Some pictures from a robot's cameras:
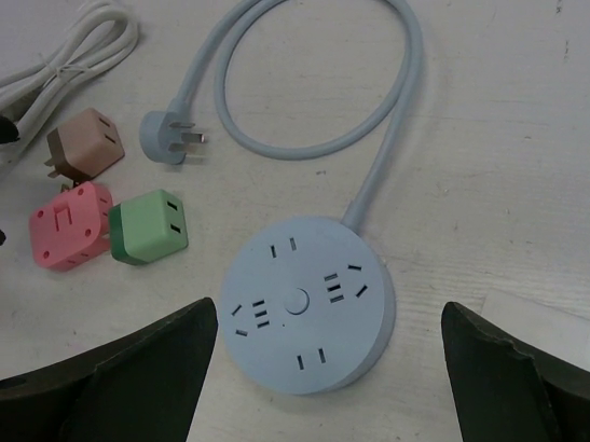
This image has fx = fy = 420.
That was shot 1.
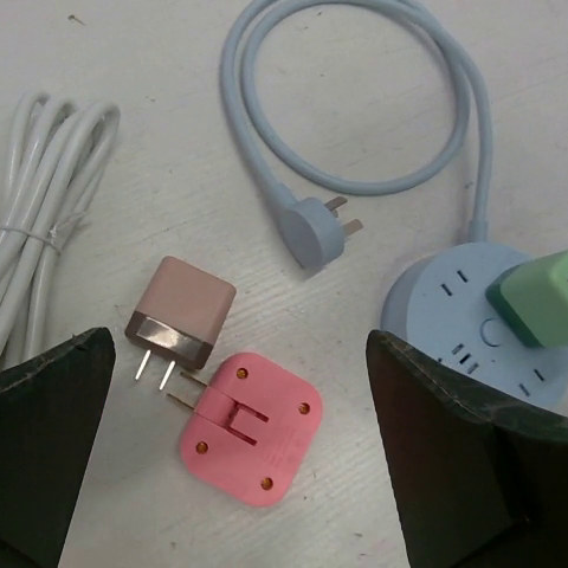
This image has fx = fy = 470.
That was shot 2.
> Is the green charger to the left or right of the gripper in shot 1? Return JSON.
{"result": "left"}
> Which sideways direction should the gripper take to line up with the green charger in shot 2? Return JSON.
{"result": "right"}
